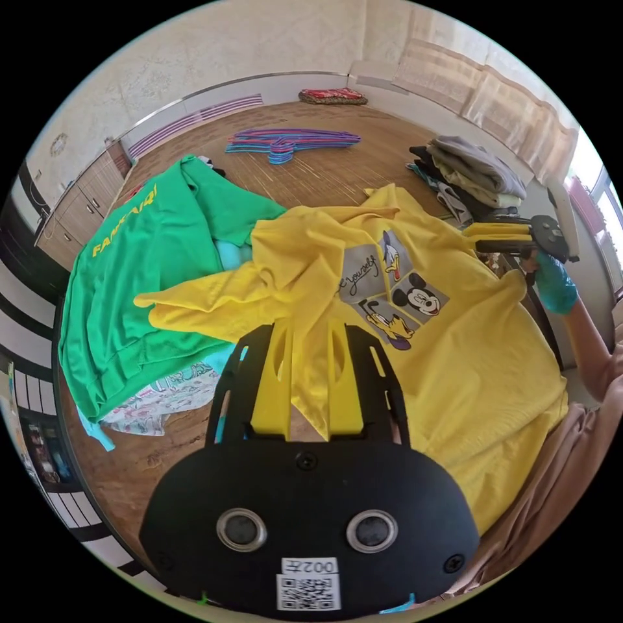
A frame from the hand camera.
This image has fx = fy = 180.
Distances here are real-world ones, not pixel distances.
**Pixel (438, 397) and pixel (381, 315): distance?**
153 millimeters

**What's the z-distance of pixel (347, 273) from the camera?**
291 millimeters

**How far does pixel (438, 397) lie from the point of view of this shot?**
201 millimeters

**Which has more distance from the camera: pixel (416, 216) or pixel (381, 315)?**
pixel (416, 216)

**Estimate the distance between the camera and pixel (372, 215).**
322 millimeters

